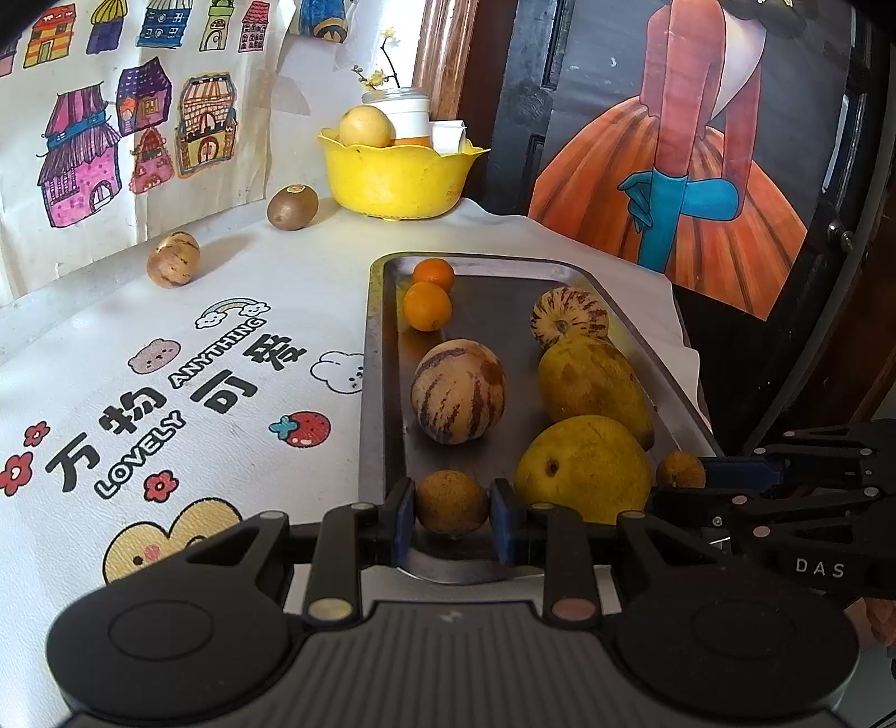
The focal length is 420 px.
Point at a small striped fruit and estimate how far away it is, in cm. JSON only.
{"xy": [174, 260], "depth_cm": 26.5}
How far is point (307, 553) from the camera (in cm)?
9.2
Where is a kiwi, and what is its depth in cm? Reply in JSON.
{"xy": [292, 206], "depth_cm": 38.8}
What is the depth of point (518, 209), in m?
0.771
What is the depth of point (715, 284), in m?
0.728
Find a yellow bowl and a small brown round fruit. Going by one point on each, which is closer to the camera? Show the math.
Yellow bowl: pixel (398, 180), depth: about 40.8 cm
Small brown round fruit: pixel (451, 502), depth: about 13.9 cm
Depths: 13.9 < 40.8
Closer: small brown round fruit
